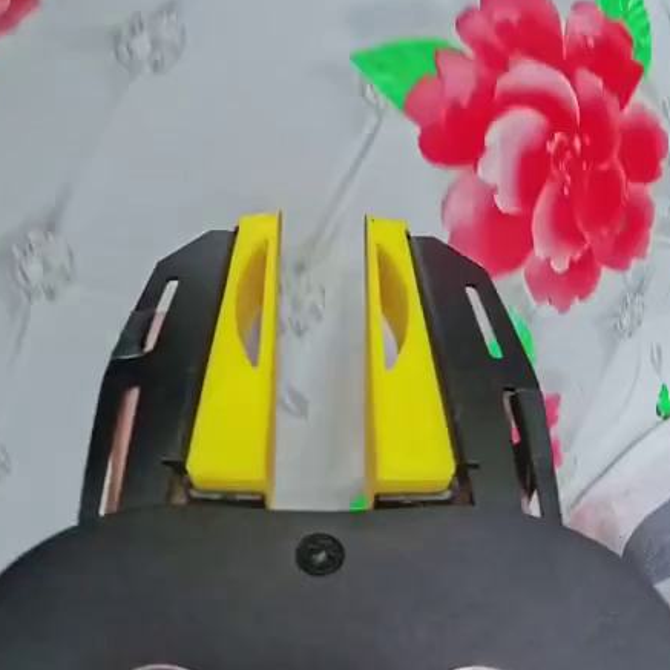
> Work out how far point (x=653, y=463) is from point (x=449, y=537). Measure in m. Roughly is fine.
Approx. 0.35m.
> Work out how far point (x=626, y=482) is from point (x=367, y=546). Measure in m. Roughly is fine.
Approx. 0.34m.
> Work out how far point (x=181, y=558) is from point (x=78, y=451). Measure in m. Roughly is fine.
Approx. 0.19m.
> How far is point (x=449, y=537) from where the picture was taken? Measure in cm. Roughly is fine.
Approx. 6cm.
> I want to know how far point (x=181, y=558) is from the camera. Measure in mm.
Approx. 53mm.
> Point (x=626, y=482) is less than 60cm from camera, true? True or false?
True.
